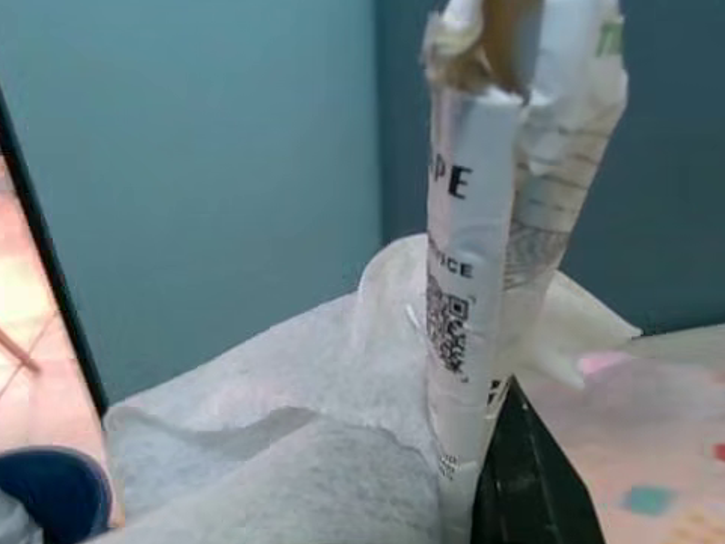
### The spot at pixel (x=674, y=481): less than 0.18 m from camera?
no

### What's the camera depth reading for the spot at pixel (x=691, y=406)?
0.430 m

### Is the camera more than 0.6 m away from the spot at pixel (x=674, y=397)?
no

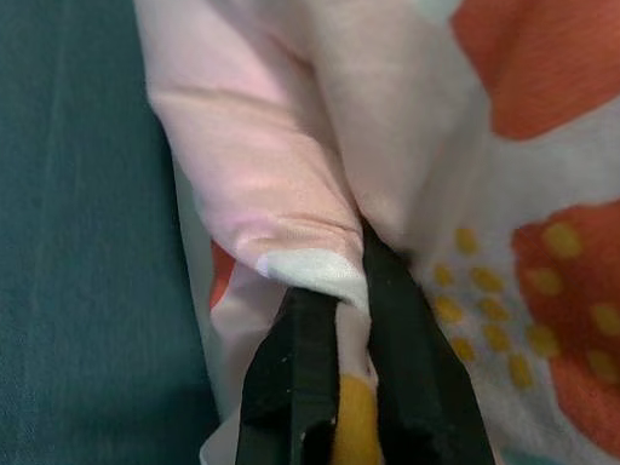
### The spot at pixel (x=372, y=164): less than 0.05 m from camera?
no

### What's the camera depth reading for the spot at pixel (x=328, y=36)?
0.081 m

### Is the camera more than 0.1 m away from the spot at pixel (x=108, y=116)?
yes

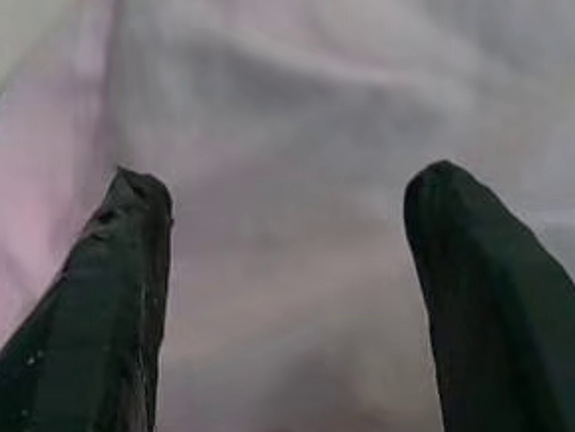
### The spot at pixel (x=520, y=42): less than 0.1 m from camera?
no

### What's the camera depth reading for the spot at pixel (x=530, y=385)?
0.076 m

### Is the camera more than 0.07 m away from the spot at pixel (x=422, y=212)?
yes

